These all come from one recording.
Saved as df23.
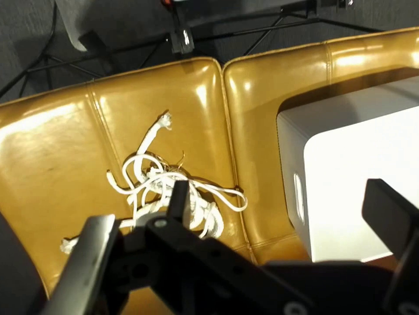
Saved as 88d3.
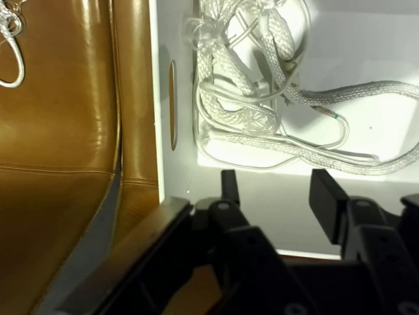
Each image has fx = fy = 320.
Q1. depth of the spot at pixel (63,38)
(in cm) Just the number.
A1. 41.2

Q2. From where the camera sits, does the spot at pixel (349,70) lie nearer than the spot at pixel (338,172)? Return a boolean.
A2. True

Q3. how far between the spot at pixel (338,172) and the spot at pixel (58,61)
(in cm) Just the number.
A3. 41.4

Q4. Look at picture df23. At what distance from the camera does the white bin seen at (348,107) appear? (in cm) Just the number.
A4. 55.8

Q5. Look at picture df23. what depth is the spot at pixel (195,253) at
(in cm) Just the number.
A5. 9.4

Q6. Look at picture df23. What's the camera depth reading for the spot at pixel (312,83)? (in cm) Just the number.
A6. 62.6

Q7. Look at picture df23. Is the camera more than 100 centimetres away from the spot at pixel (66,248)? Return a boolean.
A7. False

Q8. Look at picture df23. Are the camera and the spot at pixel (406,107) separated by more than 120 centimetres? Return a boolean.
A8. False

